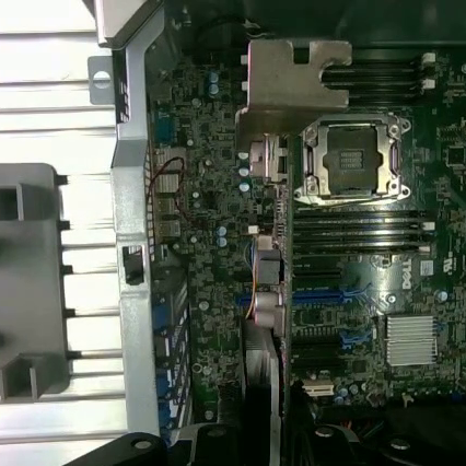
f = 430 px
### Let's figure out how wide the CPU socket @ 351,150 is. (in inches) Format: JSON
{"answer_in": 3.2}

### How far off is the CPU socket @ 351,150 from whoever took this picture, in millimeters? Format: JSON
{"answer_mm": 361}

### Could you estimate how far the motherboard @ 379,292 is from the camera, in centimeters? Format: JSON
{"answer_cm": 37.9}

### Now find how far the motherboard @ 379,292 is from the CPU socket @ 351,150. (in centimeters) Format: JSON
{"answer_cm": 12.5}

